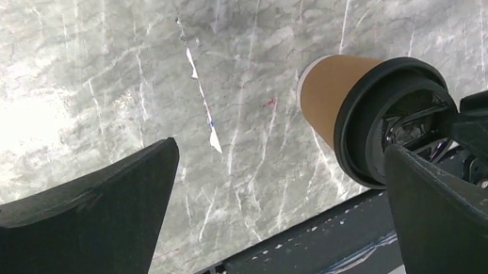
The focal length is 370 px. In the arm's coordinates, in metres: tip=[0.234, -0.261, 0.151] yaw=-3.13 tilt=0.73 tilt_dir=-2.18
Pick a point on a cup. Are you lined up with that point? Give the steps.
Cup: pixel (365, 105)
Where the gripper would land, going straight down: (200, 77)
Error right in the picture ≈ 0.074 m
Error up in the picture ≈ -0.004 m
Picture right, in the arm's axes = (cos(yaw), sin(yaw)) = (cos(-3.13), sin(-3.13)) = (-1.000, -0.012)
Picture up, in the arm's axes = (-sin(yaw), cos(yaw)) = (0.012, -1.000)
Move = error right × picture right + error up × picture up = 0.074 × (-1.000, -0.012) + (-0.004) × (0.012, -1.000) = (-0.074, 0.003) m
New position = tip + move = (0.234, -0.261) + (-0.074, 0.003) = (0.160, -0.258) m
Distance to move = √((-0.074)² + 0.003²) = 0.074 m
Lined up (within 0.02 m)? 0.074 ≥ 0.02, so no
